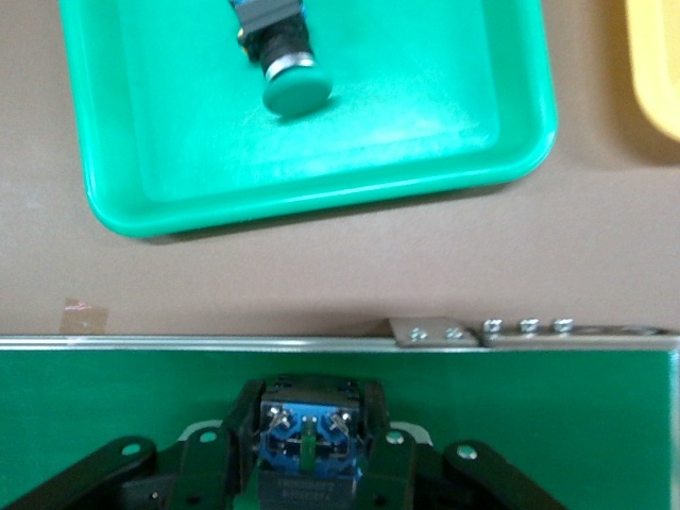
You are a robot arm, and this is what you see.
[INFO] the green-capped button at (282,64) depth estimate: 8 inches
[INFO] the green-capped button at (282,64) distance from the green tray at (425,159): 4 inches
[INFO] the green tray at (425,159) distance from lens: 9 inches
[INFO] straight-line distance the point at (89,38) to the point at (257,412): 9 inches
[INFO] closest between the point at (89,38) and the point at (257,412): the point at (257,412)
